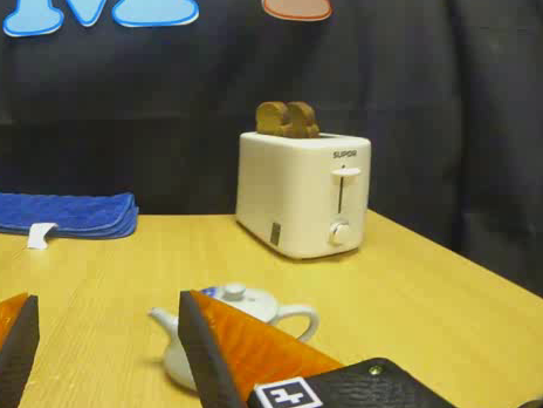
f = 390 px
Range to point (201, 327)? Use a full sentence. From where the picture was taken, point (201, 327) is about 12.5cm away.
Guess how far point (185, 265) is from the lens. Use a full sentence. Measured from the camera, point (185, 265) is 42.9cm away.
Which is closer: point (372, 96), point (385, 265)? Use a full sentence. Between point (372, 96) and point (385, 265), the one closer to the camera is point (385, 265).
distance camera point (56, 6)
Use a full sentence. Relative to the camera, point (56, 6) sits at a depth of 46.9cm.
